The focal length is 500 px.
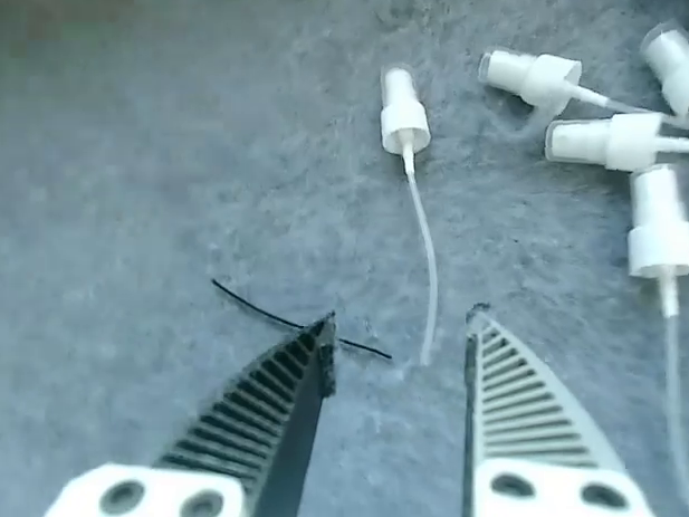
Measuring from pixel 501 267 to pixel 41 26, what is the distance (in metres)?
0.418

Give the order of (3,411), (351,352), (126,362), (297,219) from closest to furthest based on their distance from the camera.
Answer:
(351,352)
(297,219)
(126,362)
(3,411)

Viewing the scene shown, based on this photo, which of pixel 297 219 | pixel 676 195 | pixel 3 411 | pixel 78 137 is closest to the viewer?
pixel 676 195

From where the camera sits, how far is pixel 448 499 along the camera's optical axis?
0.207 metres

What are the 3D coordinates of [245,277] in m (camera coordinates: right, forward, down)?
(-0.053, 0.270, 0.010)

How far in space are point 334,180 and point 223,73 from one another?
0.377ft

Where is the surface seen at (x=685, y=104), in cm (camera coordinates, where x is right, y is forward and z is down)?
(13.3, 19.5, -6.0)

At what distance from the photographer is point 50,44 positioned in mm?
400

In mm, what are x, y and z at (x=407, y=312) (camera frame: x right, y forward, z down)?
(29, 231, 25)

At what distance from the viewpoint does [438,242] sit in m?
0.233

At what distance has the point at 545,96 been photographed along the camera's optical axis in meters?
0.221

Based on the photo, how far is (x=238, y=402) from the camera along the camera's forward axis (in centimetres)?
9.8

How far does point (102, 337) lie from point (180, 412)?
0.244ft

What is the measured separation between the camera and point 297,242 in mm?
263

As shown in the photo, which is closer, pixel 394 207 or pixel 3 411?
pixel 394 207

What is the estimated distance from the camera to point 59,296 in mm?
322

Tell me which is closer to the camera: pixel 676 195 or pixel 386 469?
pixel 676 195

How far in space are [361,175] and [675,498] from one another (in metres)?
0.186

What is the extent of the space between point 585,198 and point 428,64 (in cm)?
10.5

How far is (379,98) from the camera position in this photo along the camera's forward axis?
0.869 feet

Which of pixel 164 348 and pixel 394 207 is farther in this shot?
pixel 164 348

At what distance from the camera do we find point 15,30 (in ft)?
1.402

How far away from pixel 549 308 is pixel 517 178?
60 millimetres
